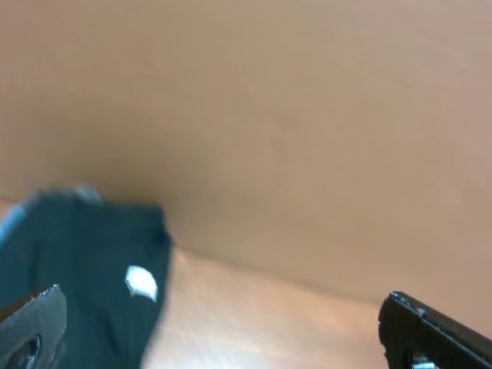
Operator: how wide the small white tag @ (139, 281) is? Answer in millimeters. Answer in JSON.
Robot: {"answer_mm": 43}
Operator: From where this photo was taken, how far away is the fabric @ (78, 241)? Answer in millimeters. Answer in JSON.
Robot: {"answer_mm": 451}
Operator: Compute the norm of the vector from the fabric @ (78, 241) to the small white tag @ (139, 281). Answer in millimeters. Answer in JSON.
Robot: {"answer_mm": 101}
